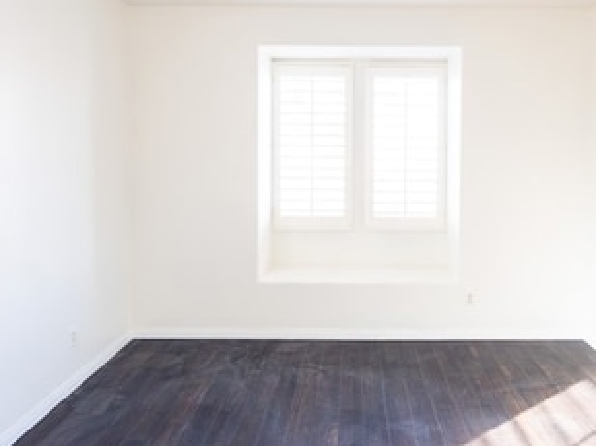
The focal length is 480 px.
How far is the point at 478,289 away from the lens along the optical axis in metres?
3.75

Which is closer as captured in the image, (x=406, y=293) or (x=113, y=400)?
(x=113, y=400)

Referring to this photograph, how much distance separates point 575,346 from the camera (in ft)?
11.8

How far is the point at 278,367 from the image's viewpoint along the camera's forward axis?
3.54 meters

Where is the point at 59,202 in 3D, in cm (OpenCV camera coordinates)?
(-138, -15, 306)

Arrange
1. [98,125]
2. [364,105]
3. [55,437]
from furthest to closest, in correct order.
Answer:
1. [364,105]
2. [98,125]
3. [55,437]

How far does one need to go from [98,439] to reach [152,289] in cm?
138

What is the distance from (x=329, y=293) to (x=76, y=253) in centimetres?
180

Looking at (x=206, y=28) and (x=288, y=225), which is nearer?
(x=206, y=28)

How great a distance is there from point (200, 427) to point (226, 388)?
42 cm

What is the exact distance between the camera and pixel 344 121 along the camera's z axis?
4116 mm

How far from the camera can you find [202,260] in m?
4.01

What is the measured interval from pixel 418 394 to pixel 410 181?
180 cm

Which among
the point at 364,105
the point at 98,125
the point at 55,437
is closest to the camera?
the point at 55,437

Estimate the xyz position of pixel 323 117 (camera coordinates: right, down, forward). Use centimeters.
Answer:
(25, -95, 413)

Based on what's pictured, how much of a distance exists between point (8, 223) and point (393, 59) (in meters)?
3.00

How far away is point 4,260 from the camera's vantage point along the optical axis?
2643 millimetres

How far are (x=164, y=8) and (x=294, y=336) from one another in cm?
276

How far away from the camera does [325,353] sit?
3.72 m

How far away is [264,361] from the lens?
3.64 m

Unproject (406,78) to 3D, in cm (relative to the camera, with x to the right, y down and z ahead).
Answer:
(98, -128, 400)

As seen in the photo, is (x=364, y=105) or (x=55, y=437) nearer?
(x=55, y=437)

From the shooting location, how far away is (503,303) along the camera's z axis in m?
3.75
